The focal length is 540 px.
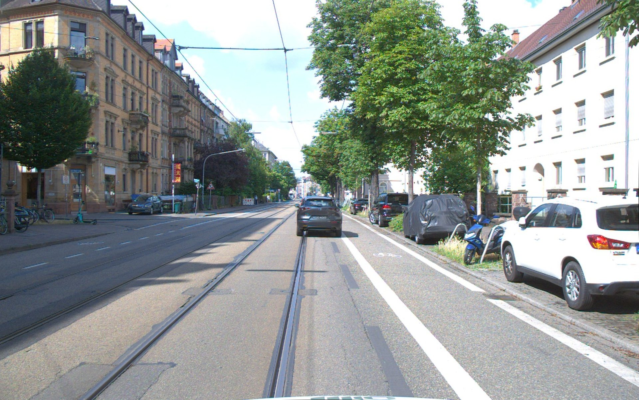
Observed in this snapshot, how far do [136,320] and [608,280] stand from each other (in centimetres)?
630

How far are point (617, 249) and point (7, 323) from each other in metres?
8.04

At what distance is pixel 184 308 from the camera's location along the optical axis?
7.59 meters

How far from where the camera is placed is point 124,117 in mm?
49997

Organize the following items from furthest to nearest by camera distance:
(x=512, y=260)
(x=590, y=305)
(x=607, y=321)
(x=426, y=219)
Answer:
(x=426, y=219), (x=512, y=260), (x=590, y=305), (x=607, y=321)

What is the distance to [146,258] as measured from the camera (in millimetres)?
13191

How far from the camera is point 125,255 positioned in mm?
13913

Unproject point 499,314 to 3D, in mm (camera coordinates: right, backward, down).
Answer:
(2460, -7573, 1582)

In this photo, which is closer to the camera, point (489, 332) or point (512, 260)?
point (489, 332)

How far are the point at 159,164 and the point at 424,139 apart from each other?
41.4 metres

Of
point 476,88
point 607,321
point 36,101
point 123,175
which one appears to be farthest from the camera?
point 123,175

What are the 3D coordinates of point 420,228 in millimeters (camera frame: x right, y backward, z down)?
(3346, -18703, 1049)

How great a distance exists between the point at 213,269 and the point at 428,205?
30.8 feet

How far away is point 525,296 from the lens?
920 centimetres

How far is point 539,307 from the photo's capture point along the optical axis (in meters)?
8.34

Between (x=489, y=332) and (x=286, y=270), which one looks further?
(x=286, y=270)

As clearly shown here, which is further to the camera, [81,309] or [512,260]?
[512,260]

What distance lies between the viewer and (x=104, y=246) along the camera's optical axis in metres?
16.7

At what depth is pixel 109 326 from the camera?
20.9 feet

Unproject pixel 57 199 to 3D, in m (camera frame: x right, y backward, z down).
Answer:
(-20.65, -41.44, 0.20)

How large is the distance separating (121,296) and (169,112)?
60.3 metres

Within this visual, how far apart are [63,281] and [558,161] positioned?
2952 cm

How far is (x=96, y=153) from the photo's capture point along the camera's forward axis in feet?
139
